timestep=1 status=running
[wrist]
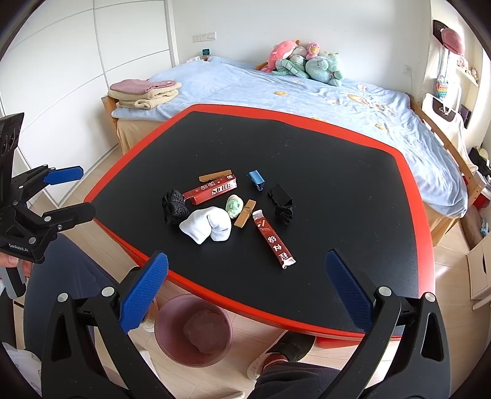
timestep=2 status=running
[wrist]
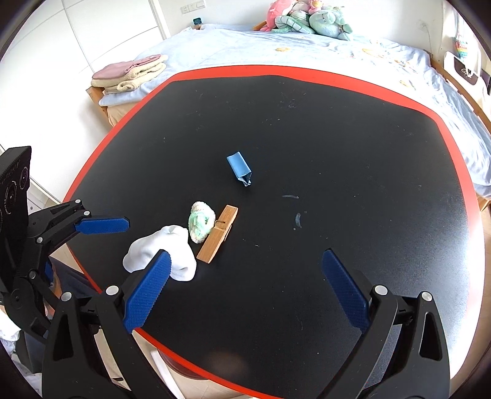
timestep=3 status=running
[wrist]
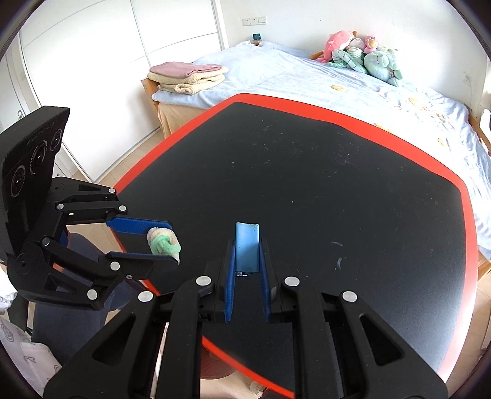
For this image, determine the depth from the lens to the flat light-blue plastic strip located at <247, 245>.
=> Approx. 11.2 cm.
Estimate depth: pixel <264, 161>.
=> Approx. 31.5 cm.
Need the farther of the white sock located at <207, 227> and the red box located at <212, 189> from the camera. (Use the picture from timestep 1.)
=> The red box.
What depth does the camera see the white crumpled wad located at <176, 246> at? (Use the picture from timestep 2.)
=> Approx. 13.5 cm.
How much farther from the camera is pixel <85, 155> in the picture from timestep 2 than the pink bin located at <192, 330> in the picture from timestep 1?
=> 51.8 cm.
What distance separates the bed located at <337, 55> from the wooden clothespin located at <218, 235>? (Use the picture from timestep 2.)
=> Approx. 81.9 cm.
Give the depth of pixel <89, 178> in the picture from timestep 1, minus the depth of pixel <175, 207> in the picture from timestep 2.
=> 88.2 cm.
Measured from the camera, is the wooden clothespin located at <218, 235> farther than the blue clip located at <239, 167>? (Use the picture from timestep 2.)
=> No.
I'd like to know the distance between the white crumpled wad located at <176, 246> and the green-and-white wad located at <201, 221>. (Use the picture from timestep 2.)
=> Approx. 3.5 cm.
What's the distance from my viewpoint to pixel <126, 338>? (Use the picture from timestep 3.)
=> Approx. 4.6 cm.
